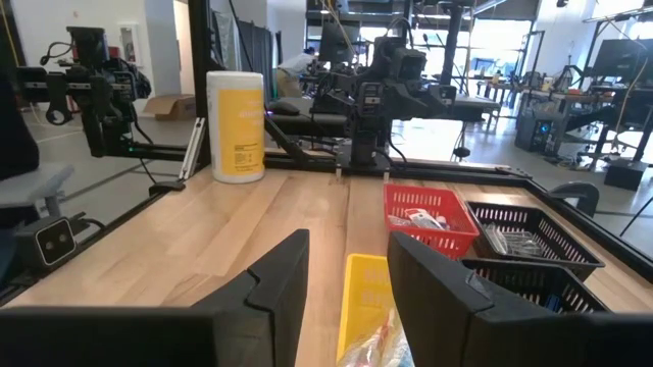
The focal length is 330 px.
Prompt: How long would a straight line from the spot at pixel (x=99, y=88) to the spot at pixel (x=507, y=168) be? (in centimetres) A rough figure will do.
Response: It's about 92 centimetres.

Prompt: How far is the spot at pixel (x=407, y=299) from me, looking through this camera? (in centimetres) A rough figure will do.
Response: I'd say 9 centimetres.

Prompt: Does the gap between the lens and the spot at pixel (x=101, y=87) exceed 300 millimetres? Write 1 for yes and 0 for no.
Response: 1

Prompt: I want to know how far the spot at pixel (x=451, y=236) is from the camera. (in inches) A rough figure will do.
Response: About 16 inches.

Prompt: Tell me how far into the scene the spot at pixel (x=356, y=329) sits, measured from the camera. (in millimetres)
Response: 315 millimetres or so.

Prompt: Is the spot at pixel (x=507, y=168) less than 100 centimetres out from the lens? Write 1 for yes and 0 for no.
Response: 1

